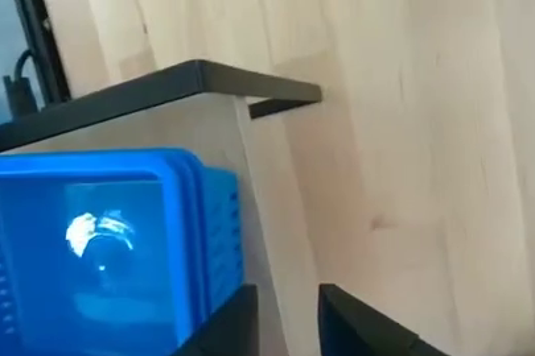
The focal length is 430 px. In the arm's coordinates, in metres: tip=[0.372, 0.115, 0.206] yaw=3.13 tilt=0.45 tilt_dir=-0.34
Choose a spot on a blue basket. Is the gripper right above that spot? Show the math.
Blue basket: at (49, 261)
Going straight down, the gripper lands at: (394, 198)
Error right in the image ≈ -0.143 m
Error up in the image ≈ -0.019 m
Image right, in the arm's axes = (cos(yaw), sin(yaw)) = (cos(3.13), sin(3.13)) = (-1.000, 0.012)
Image up, in the arm's axes = (-sin(yaw), cos(yaw)) = (-0.012, -1.000)
Move = error right × image right + error up × image up = -0.143 × (-1.000, 0.012) + (-0.019) × (-0.012, -1.000) = (0.143, 0.017) m
Target = tip + move = (0.372, 0.115) + (0.143, 0.017) = (0.515, 0.132) m
Distance to move = √(0.143² + 0.017²) = 0.144 m
Lined up (within 0.02 m)? 0.144 ≥ 0.02, so no
